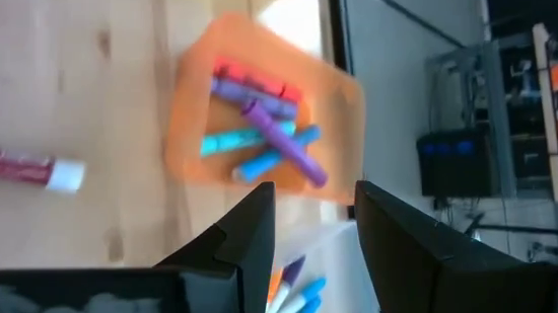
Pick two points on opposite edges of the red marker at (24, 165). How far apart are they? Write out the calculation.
Physical size ≈ 1.5 cm
Edge pixels: (22, 181), (27, 154)
Size in the image = √((27 − 22)² + (181 − 154)²) = 27 px
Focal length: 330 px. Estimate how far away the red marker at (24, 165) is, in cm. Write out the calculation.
Depth = focal length × physical size ÷ size in the image = 330 × 1.5 ÷ 27 = 18.3 cm
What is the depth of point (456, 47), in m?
3.321
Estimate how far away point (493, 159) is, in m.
2.208
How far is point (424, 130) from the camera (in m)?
2.577
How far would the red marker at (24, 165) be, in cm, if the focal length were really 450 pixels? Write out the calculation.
Depth = focal length × physical size ÷ size in the image = 450 × 1.5 ÷ 27 = 25.0 cm
